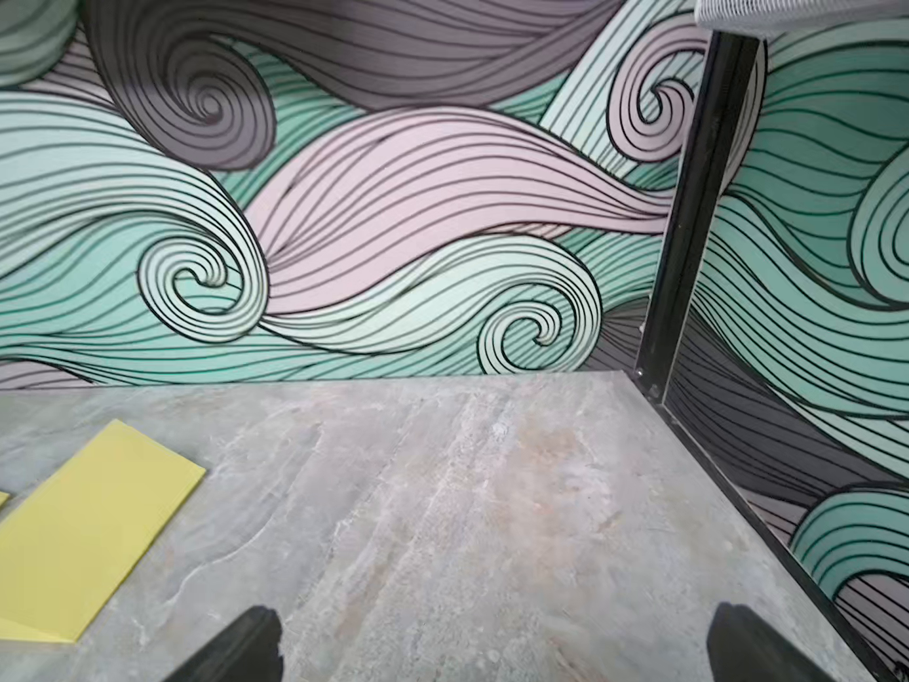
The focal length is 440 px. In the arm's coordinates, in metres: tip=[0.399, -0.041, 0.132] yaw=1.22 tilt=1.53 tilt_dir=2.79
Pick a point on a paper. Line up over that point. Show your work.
Paper: pixel (40, 575)
Spot straight below the gripper: below the image
Offset right in the image: about -0.244 m
Offset up in the image: about 0.103 m
Image right, in the arm's axes = (cos(yaw), sin(yaw)) = (cos(1.22), sin(1.22)) = (0.344, 0.939)
Image up, in the arm's axes = (-sin(yaw), cos(yaw)) = (-0.939, 0.344)
Move = offset right * image right + offset up * image up = -0.244 * (0.344, 0.939) + 0.103 * (-0.939, 0.344) = (-0.181, -0.194) m
Target = tip + move = (0.399, -0.041) + (-0.181, -0.194) = (0.218, -0.235) m
Distance to move = sqrt((-0.181)^2 + (-0.194)^2) = 0.265 m
Lined up already (within 0.02 m)? 0.265 >= 0.02, so no
